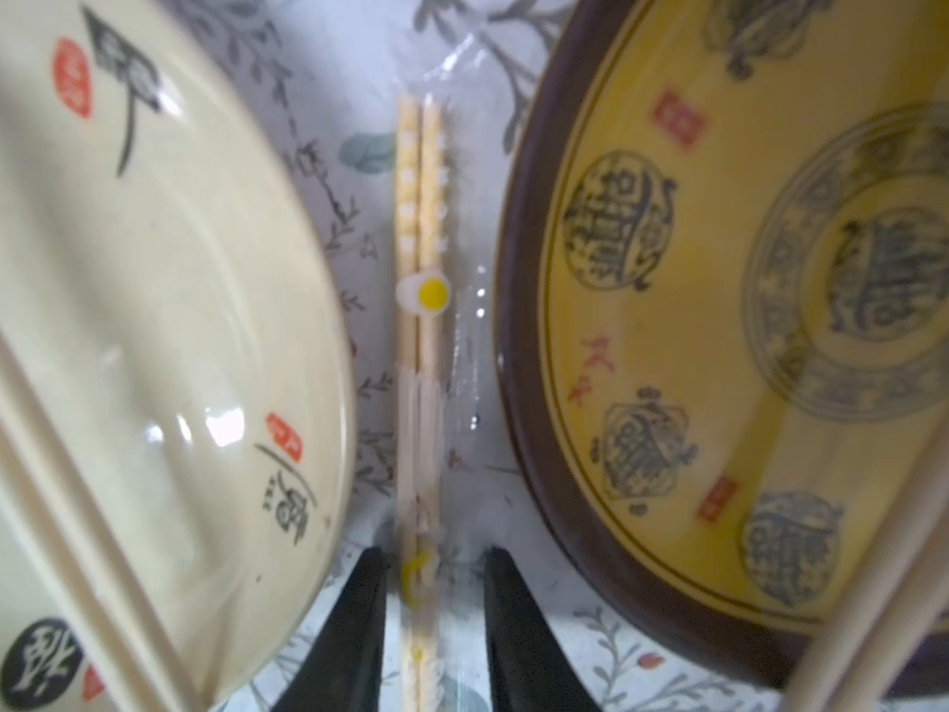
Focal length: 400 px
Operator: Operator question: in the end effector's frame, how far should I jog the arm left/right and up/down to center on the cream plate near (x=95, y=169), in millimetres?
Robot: left by 63 mm, then up by 82 mm
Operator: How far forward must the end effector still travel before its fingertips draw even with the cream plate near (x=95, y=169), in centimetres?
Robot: roughly 1.5 cm
